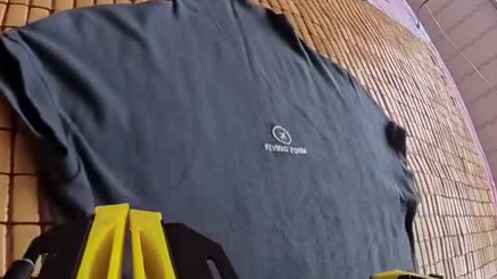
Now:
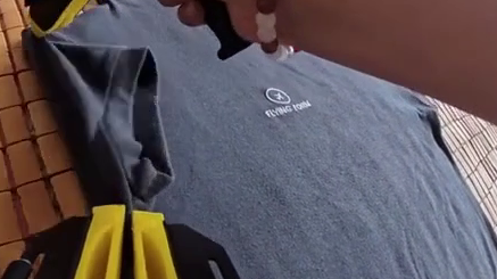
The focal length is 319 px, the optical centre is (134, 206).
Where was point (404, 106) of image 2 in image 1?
[390, 185]
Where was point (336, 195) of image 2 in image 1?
[292, 232]
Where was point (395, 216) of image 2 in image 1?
[336, 269]
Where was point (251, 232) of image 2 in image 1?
[212, 234]
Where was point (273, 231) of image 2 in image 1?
[229, 240]
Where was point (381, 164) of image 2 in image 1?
[344, 224]
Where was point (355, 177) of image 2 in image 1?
[316, 225]
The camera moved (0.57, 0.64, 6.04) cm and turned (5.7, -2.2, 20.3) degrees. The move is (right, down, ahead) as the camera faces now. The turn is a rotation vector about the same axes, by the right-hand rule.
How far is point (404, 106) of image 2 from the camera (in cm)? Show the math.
Match in image 1: (390, 185)
Lens distortion: too large to triangulate
Depth ≈ 36.5 cm
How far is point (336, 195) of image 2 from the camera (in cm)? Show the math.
Match in image 1: (292, 232)
Lens distortion: too large to triangulate
Depth ≈ 27.5 cm
